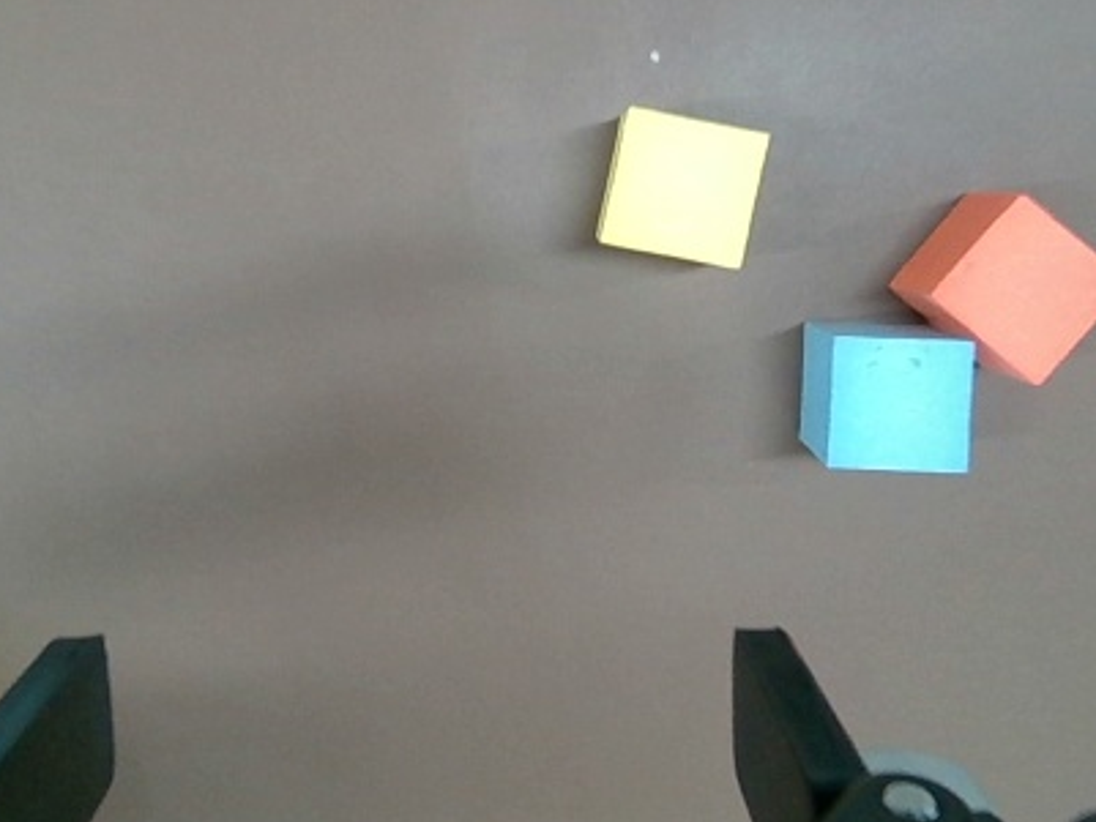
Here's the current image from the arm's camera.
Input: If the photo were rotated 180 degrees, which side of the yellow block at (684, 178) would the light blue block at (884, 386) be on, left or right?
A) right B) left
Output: B
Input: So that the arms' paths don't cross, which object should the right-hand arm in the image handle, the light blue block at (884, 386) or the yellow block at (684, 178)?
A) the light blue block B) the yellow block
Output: A
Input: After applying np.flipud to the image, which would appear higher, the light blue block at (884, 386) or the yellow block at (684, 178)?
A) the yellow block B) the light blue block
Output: B
